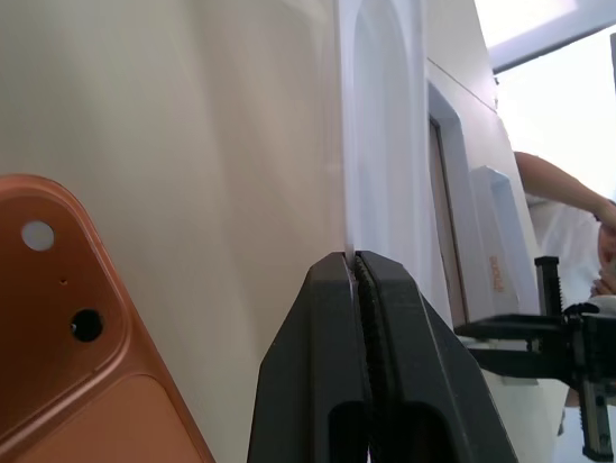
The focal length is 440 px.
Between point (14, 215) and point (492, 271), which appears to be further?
point (492, 271)

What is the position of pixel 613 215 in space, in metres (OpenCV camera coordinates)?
(0.638, -0.034, 0.910)

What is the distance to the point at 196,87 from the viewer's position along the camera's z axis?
0.159m

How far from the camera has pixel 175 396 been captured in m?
0.119

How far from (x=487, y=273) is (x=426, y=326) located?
334mm

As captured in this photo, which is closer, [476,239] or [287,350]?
[287,350]

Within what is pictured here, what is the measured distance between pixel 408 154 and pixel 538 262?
0.180 metres

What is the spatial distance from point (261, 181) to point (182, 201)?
1.67 inches

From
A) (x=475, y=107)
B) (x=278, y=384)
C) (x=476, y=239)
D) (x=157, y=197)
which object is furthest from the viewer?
(x=475, y=107)

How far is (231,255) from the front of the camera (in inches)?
6.09

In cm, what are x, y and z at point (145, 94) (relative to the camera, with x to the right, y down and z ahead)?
(-5.2, -4.3, 14.0)

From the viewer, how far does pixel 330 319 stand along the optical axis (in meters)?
0.068

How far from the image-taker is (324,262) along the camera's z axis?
8.9 cm

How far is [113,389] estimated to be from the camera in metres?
0.106

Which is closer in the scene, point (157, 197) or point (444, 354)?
point (444, 354)

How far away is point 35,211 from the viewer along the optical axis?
0.321 feet

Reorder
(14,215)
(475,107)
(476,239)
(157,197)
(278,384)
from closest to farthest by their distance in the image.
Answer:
(278,384)
(14,215)
(157,197)
(476,239)
(475,107)

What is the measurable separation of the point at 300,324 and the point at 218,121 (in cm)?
11.3

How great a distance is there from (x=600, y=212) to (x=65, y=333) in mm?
1055

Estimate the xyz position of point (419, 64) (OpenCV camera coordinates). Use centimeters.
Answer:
(4.5, -6.8, 17.8)

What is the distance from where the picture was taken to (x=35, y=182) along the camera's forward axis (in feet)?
0.331

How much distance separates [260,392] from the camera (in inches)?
2.42

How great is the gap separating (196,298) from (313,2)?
0.193m
